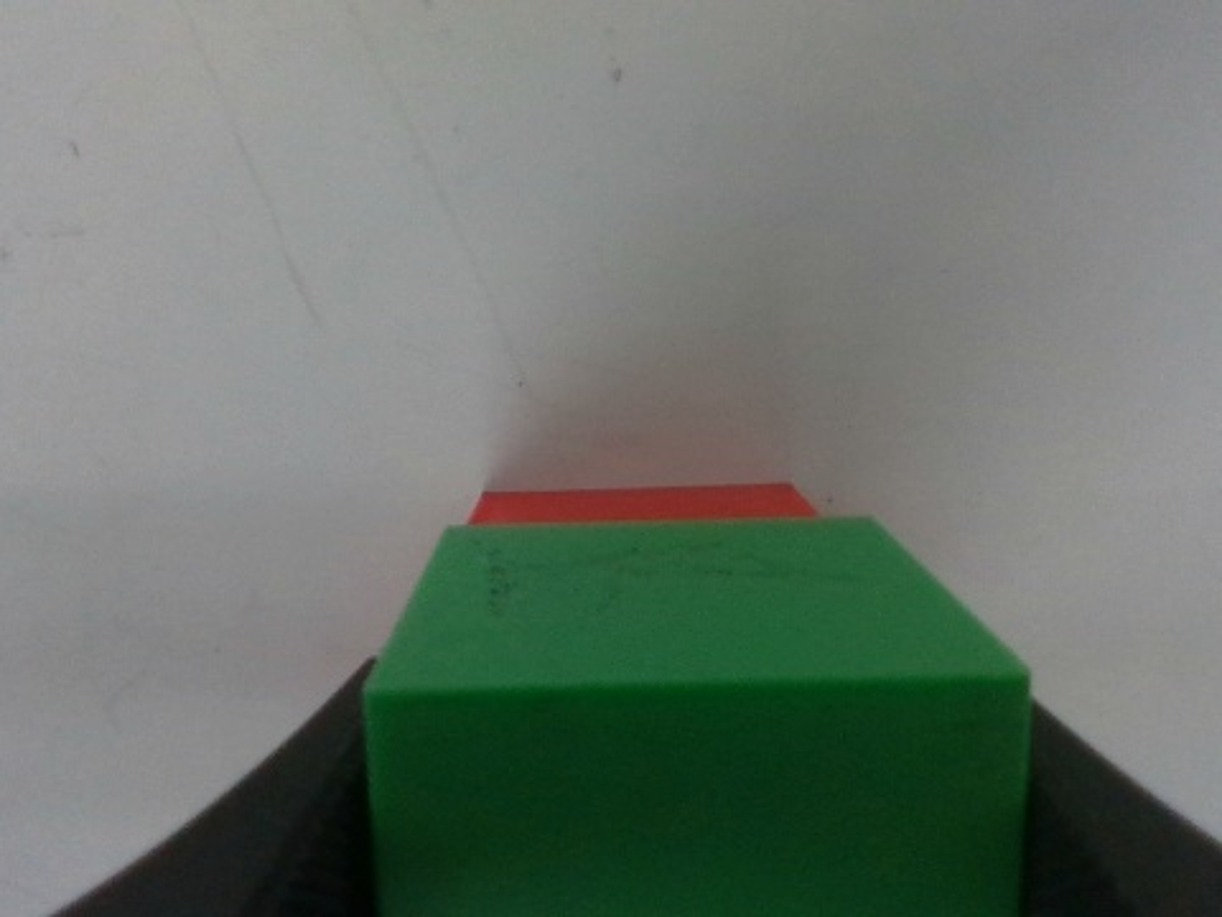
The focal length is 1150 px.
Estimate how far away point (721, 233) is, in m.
0.17
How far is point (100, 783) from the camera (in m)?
0.18
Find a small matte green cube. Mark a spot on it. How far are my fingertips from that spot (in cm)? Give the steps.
Where the fingertips would meet: pixel (676, 763), depth ≈ 11.9 cm
Small matte green cube: pixel (698, 709), depth ≈ 9.7 cm
Forward = object depth - fingertip depth = 9.7 - 11.9 = -2.2 cm
Right of the fingertips ≈ 0.1 cm
Down from the fingertips ≈ -1.0 cm
Straight-line distance = √(forward² + right² + down²) = √((-2.2)² + 0.1² + (-1.0)²) = 2.4 cm
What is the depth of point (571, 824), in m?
0.10
